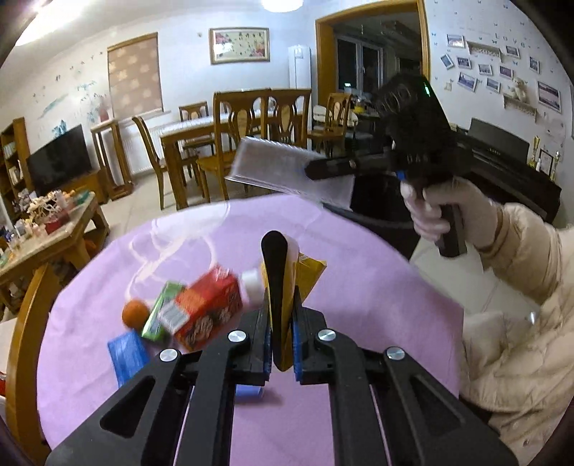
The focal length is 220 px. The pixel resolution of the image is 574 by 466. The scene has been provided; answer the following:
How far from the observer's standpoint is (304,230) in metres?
0.352

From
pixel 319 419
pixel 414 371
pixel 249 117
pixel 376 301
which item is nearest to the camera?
pixel 414 371

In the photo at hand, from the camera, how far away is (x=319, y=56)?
9.159 ft

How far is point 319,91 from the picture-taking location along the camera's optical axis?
3.179 m

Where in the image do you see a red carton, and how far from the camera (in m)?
(206, 308), 0.172 m

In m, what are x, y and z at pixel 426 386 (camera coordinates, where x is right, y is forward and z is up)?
(0.048, 0.049, -0.048)

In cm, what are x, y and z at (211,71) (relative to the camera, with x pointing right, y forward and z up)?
(-109.6, 259.0, 262.8)

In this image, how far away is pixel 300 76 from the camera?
111.92 inches

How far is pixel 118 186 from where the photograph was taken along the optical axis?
2583mm

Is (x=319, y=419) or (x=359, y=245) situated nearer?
(x=319, y=419)

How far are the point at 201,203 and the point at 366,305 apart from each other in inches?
84.03

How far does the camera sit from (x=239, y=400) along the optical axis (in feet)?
0.507

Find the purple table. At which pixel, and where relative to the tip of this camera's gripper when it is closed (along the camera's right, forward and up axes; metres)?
(359, 287), offset (0.094, 0.123, -0.022)

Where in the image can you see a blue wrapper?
[126, 353]

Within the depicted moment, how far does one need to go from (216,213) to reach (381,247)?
295 mm

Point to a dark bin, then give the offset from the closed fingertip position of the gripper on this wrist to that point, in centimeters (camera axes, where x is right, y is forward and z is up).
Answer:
(377, 201), offset (26.6, 44.3, 14.4)

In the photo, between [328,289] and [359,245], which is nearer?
[328,289]

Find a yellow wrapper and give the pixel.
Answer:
(309, 272)

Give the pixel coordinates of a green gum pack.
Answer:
[160,315]

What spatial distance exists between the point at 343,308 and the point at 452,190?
0.546 feet

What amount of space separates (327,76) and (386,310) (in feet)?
13.591

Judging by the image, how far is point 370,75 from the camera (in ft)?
11.523

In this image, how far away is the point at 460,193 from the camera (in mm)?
143
